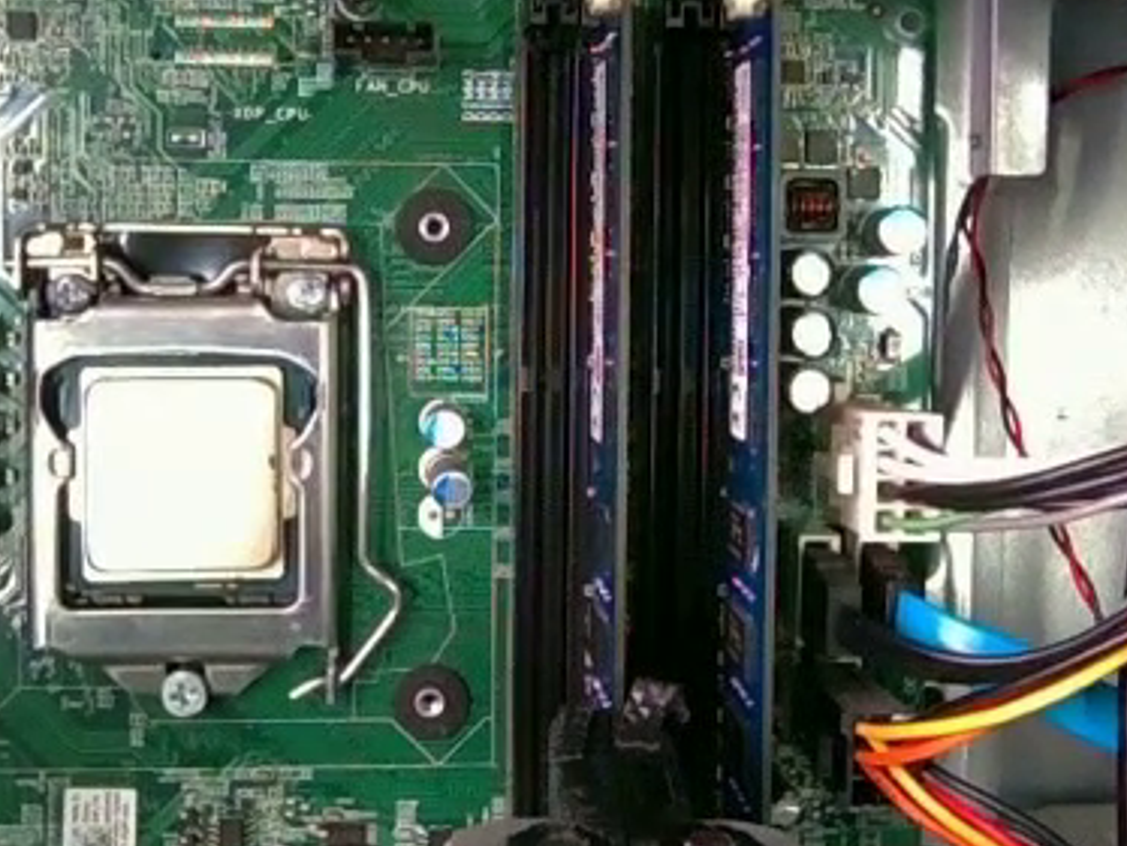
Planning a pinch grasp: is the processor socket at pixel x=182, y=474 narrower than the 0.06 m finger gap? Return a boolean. True
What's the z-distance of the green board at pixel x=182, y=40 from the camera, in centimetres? 18.5 cm
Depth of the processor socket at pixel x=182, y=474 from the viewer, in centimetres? 18.1 cm
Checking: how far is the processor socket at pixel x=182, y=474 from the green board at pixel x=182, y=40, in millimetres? 67 mm
